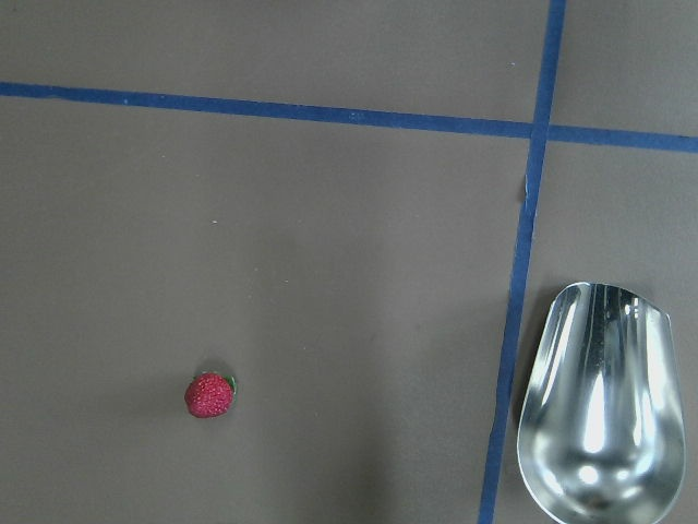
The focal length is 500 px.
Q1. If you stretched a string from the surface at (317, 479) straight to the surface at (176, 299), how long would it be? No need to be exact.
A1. 17 cm or so.

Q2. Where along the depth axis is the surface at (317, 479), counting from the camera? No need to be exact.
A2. Roughly 36 cm from the viewpoint.

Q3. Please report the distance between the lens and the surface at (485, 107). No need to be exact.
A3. About 33 cm.

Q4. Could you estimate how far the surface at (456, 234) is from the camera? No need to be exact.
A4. I'd estimate 34 cm.

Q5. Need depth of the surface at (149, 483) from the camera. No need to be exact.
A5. It's about 38 cm away.

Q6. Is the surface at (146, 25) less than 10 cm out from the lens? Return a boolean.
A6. False

